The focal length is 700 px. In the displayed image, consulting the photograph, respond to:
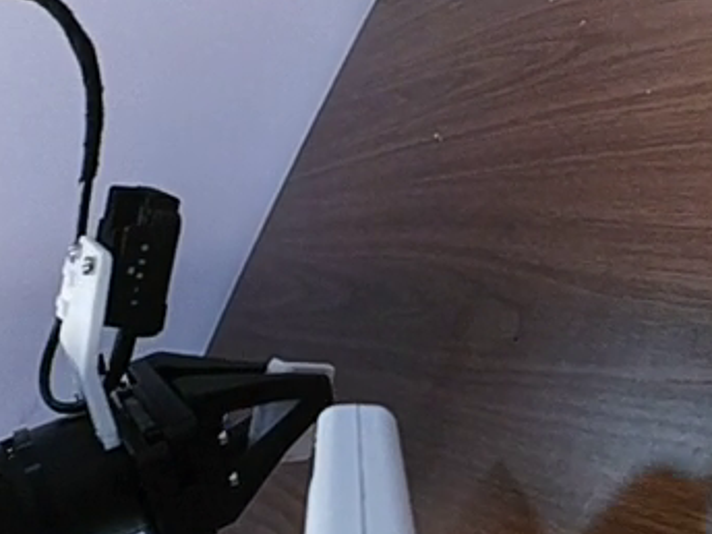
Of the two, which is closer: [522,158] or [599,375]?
[599,375]

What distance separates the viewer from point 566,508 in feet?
0.910

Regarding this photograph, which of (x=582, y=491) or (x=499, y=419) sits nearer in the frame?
(x=582, y=491)

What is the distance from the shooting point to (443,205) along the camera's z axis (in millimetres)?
473

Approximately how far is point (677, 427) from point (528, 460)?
7.8 cm

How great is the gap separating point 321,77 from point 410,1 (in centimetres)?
17.8

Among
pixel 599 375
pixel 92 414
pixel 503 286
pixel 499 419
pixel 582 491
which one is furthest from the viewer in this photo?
pixel 503 286

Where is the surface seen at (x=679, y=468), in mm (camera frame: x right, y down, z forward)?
(125, 75, 243)

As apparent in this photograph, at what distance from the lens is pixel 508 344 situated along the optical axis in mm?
357

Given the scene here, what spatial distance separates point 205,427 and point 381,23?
0.608m

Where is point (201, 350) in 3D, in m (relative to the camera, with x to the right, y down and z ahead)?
(-0.175, 0.094, 0.779)

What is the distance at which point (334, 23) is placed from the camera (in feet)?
2.839

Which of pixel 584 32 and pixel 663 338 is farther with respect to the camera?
pixel 584 32

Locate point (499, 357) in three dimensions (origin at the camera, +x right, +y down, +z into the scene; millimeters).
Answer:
(75, 46, 358)

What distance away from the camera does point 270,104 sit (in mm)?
823

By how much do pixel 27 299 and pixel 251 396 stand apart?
19.87 inches

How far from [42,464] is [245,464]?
0.286 feet

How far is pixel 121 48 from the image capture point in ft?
2.416

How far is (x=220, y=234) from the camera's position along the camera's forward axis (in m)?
0.792

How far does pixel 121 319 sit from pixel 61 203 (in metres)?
0.521

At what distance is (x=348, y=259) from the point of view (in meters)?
0.549

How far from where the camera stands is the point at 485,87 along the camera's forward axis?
0.501 metres

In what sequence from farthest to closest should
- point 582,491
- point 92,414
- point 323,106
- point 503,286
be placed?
point 323,106
point 503,286
point 582,491
point 92,414
